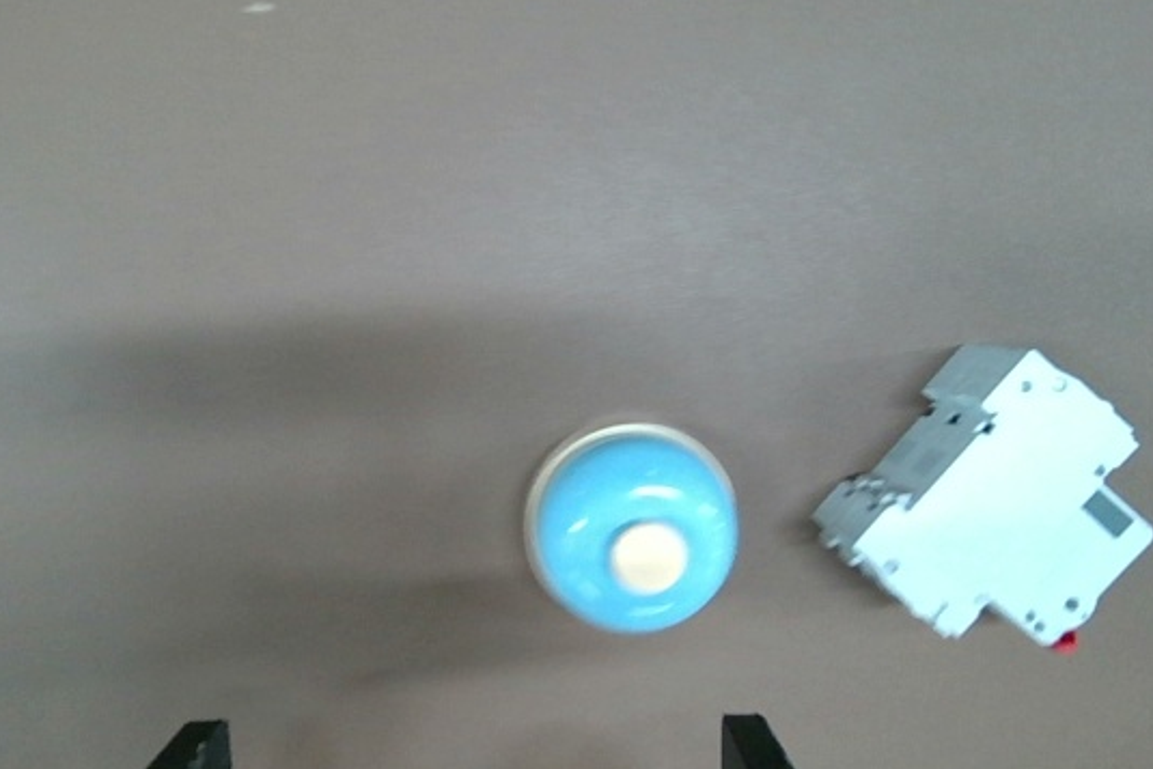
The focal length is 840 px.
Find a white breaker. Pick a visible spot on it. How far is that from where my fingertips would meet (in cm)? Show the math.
Where the fingertips would meet: pixel (475, 731), depth: about 16.4 cm
White breaker: pixel (992, 511), depth: about 23.1 cm
Ahead = object depth - fingertip depth = 23.1 - 16.4 = 6.7 cm
Right of the fingertips: about 14.0 cm
Down from the fingertips: about -3.6 cm
Straight-line distance = sqrt(ahead^2 + right^2 + down^2) = sqrt(6.7^2 + 14.0^2 + (-3.6)^2) = 15.9 cm
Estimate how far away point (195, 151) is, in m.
0.245
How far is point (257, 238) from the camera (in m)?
0.249
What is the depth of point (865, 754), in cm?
27.9
